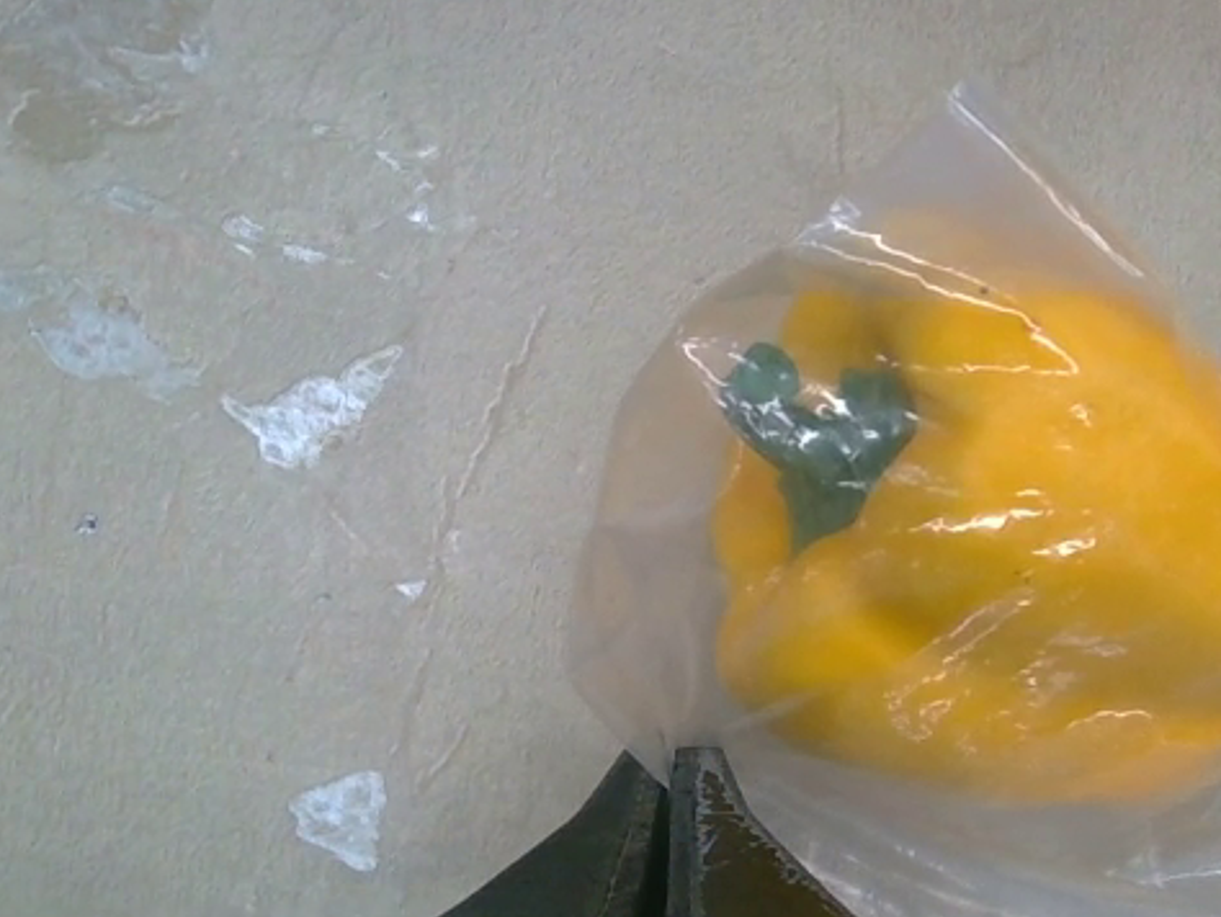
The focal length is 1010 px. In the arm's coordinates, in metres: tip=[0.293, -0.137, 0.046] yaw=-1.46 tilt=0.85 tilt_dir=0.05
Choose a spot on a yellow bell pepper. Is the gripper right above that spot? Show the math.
Yellow bell pepper: pixel (1029, 560)
Going straight down, the gripper lands at: (668, 726)
Gap right in the image ≈ 0.046 m
Gap up in the image ≈ 0.028 m
Image right, in the arm's axes = (cos(yaw), sin(yaw)) = (cos(-1.46), sin(-1.46)) = (0.111, -0.994)
Image up, in the arm's axes = (-sin(yaw), cos(yaw)) = (0.994, 0.111)
Move = gap right × image right + gap up × image up = 0.046 × (0.111, -0.994) + 0.028 × (0.994, 0.111) = (0.033, -0.043) m
Goal = tip + move = (0.293, -0.137) + (0.033, -0.043) = (0.326, -0.180) m
Distance to move = √(0.033² + (-0.043)²) = 0.054 m
Lined up (within 0.02 m)? 0.054 ≥ 0.02, so no
